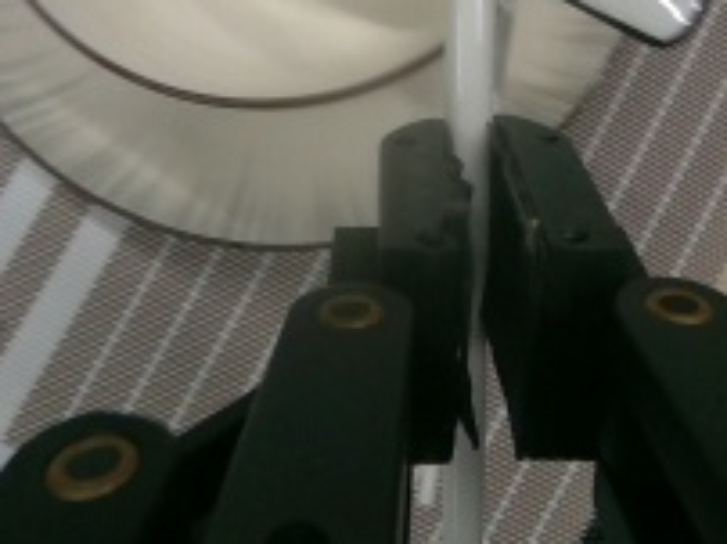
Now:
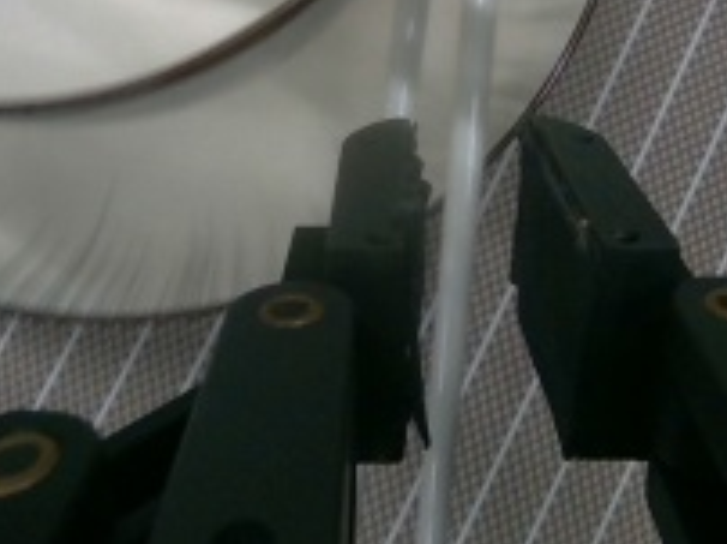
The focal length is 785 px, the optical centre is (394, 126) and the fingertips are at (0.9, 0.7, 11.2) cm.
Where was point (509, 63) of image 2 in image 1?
[555, 72]
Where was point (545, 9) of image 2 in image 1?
[587, 34]
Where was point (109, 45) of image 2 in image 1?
[258, 42]
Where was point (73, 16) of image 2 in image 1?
[233, 18]
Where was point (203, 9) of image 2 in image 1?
[331, 20]
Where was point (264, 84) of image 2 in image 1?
[386, 94]
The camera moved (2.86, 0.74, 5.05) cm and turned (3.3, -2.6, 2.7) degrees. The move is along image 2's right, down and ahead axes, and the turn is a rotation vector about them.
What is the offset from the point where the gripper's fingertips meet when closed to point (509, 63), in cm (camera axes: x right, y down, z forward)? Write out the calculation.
Match in image 1: (555, 72)
Lens distortion: small
With the camera's turn undone = (555, 72) rotated by (-3.3, 2.6, -2.7) degrees = (590, 109)
Disparity in x = 590 - 509 = 81 px
Pixels from centre = 590 - 394 = 196 px
Depth = (focal length · move right - pixels from centre · move ahead) / disparity = (785 · 2.86 - 196 · 5.05) / 81 = (2245.1 - 989.8) / 81 = 1255.3 / 81 = 15.5 cm
Right of the camera = (x - centre x) · depth / focal length = (509 - 394) · 15.5 / 785 = 2.3 cm
Down from the camera = (y - centre y) · depth / focal length = (63 - 126) · 15.5 / 785 = -1.2 cm
Offset = (right, down, depth) - fingertips = (2.3, -1.2, 15.5) - (0.9, 0.7, 11.2) = (1.4, -1.9, 4.3) cm
Between the fingers? no
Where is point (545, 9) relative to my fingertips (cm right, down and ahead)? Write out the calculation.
Match in image 1: (587, 34)
Lens distortion: small
With the camera's turn undone = (587, 34) rotated by (-3.3, 2.6, -2.7) degrees = (621, 69)
Disparity in x = 621 - 545 = 76 px
Pixels from centre = 621 - 394 = 227 px
Depth = (focal length · move right - pixels from centre · move ahead) / disparity = (785 · 2.86 - 227 · 5.05) / 76 = (2245.1 - 1146.35) / 76 = 1098.75 / 76 = 14.5 cm
Right of the camera = (x - centre x) · depth / focal length = (545 - 394) · 14.5 / 785 = 2.8 cm
Down from the camera = (y - centre y) · depth / focal length = (9 - 126) · 14.5 / 785 = -2.2 cm
Offset = (right, down, depth) - fingertips = (2.8, -2.2, 14.5) - (0.9, 0.7, 11.2) = (1.9, -2.9, 3.3) cm
Between the fingers? no
